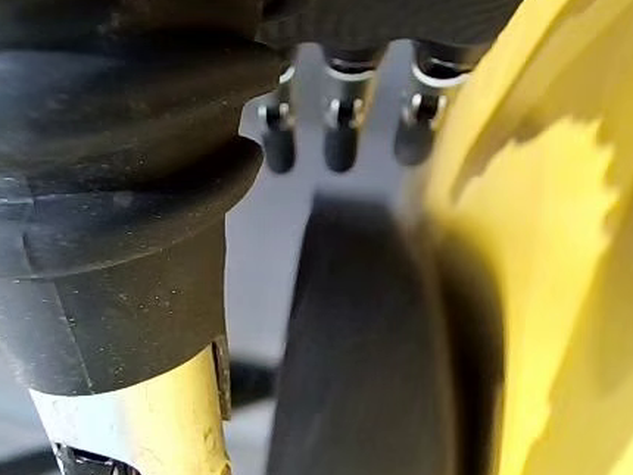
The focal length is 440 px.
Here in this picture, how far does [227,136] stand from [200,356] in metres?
0.040

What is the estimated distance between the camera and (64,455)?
0.083 meters

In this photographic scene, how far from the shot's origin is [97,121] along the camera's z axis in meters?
0.046

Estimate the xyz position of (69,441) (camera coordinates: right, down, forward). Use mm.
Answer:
(-45, 37, 79)

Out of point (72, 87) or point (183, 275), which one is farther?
point (183, 275)

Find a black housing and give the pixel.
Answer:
(356, 394)

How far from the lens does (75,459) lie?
0.081 m

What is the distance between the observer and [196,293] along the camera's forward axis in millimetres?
72

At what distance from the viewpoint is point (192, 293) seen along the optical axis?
2.80 inches

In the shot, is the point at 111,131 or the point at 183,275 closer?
the point at 111,131

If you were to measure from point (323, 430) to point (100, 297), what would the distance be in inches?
4.47

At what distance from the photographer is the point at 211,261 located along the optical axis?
7.3 cm

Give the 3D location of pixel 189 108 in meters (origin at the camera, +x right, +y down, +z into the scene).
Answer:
(-0.015, -0.015, 0.052)

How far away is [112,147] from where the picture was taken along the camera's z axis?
4.9cm

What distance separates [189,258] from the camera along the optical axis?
6.7 centimetres
